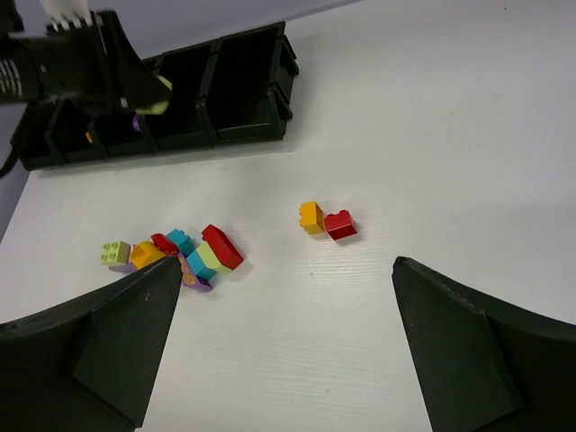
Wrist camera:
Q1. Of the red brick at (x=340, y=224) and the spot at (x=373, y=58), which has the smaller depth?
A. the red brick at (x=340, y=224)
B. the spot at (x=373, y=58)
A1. A. the red brick at (x=340, y=224)

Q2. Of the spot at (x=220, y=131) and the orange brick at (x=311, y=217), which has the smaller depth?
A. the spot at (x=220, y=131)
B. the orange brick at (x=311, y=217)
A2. B. the orange brick at (x=311, y=217)

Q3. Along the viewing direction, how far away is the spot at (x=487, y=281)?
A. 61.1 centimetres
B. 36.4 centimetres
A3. B. 36.4 centimetres

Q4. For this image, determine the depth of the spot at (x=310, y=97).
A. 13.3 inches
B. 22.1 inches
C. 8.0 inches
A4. B. 22.1 inches

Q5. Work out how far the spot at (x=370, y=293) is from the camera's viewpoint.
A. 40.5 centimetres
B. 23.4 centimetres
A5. A. 40.5 centimetres

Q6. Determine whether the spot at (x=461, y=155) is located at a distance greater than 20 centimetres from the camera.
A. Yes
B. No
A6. A. Yes

